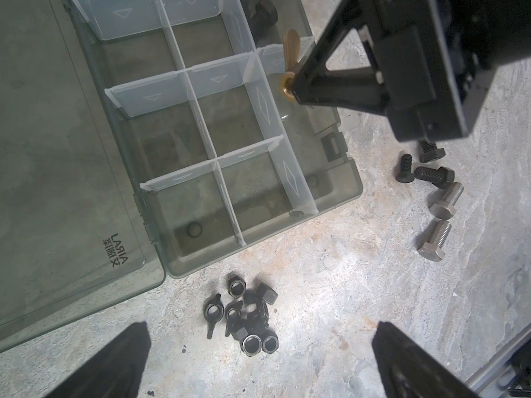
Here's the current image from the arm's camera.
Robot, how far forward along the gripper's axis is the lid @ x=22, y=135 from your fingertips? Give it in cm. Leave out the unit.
15.8
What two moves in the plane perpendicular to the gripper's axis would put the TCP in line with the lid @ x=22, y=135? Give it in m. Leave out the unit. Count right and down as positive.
(-0.213, -0.036)
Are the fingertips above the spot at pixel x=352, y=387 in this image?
yes
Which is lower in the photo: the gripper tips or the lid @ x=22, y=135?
the gripper tips
